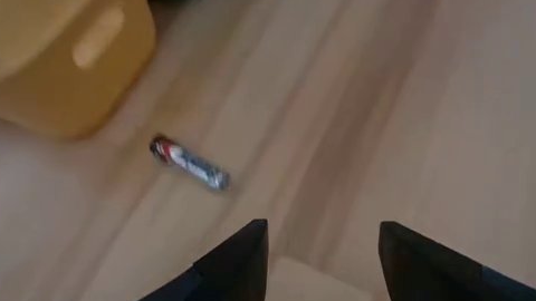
**Question:** If someone said the camera shows the battery seen at column 189, row 164 on the gripper's left, would you disagree or agree?
**Answer:** agree

**Question:** Of the two upright gridlines in a rule-of-thirds overlay, which one, right or left, is closer to the yellow tray seen at column 53, row 69?
**Answer:** left

